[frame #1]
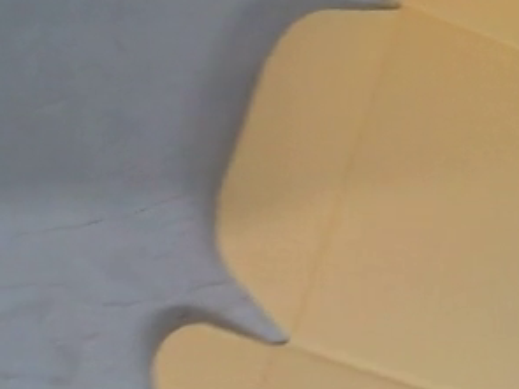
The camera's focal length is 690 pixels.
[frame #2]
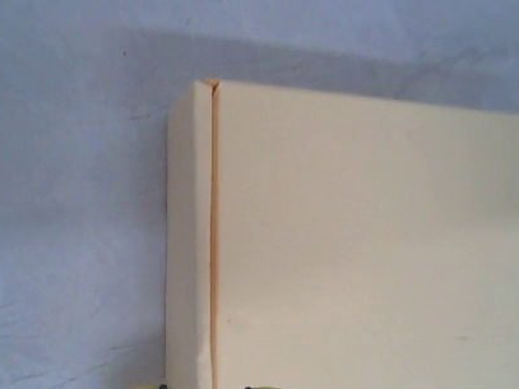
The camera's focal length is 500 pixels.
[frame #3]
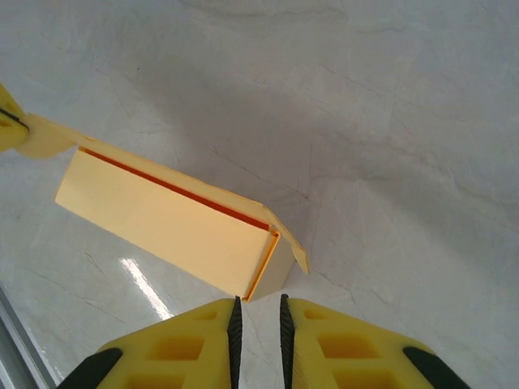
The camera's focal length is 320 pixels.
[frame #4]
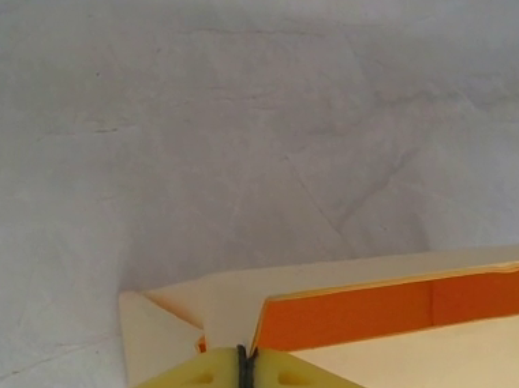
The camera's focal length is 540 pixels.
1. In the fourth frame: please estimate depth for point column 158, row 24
9.0 in
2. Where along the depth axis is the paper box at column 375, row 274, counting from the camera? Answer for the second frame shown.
6.7 in
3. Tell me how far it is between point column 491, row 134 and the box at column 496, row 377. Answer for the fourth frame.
7.3 in
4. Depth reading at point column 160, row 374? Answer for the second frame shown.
7.0 in
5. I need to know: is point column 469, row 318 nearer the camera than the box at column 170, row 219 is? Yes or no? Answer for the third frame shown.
no
